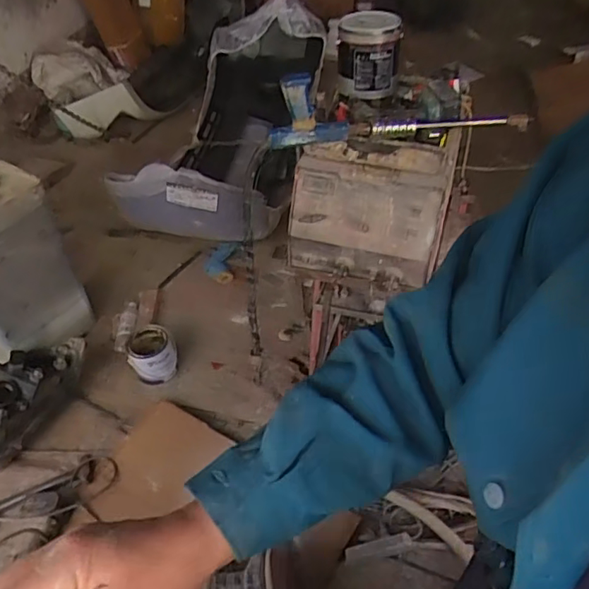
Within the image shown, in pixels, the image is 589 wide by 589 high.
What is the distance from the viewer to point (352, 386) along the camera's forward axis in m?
0.442

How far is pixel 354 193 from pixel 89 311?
127.0 cm

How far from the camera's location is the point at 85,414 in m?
1.856

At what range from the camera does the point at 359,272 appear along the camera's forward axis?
1.360m

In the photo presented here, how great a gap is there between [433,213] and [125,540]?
1.035 metres

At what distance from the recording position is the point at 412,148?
1.221m

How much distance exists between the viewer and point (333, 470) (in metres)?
0.421

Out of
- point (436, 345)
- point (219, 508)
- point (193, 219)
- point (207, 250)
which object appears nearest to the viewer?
point (219, 508)

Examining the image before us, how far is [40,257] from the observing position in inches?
73.56

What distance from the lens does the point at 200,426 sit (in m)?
1.712

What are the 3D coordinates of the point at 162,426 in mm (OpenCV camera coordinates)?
(-398, 398, 1680)

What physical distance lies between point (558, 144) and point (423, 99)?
1076 mm

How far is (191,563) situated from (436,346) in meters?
0.240

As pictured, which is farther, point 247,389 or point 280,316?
point 280,316

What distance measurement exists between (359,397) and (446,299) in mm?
104

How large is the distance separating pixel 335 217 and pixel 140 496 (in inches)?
38.76

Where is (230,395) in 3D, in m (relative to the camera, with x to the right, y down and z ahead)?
(-0.214, 0.337, 1.869)

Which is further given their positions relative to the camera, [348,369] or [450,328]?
[348,369]

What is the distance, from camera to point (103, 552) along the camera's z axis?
35.8 centimetres

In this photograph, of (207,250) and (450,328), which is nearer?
(450,328)

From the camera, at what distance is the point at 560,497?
25.5 cm

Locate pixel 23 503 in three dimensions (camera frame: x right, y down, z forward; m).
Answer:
(-0.775, 0.597, 1.599)

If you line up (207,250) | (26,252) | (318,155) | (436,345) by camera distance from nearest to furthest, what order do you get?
(436,345) → (318,155) → (26,252) → (207,250)
